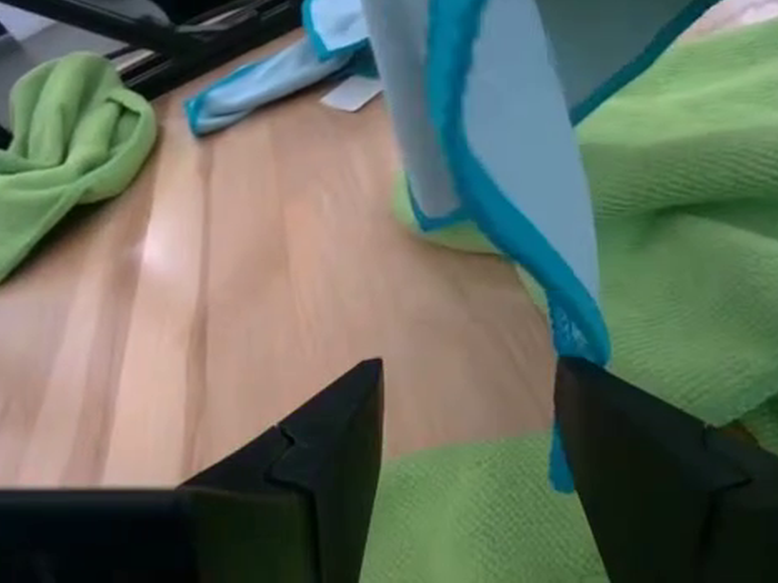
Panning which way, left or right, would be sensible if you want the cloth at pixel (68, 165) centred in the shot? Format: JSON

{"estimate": "left"}

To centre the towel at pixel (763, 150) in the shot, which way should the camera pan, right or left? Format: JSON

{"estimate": "right"}

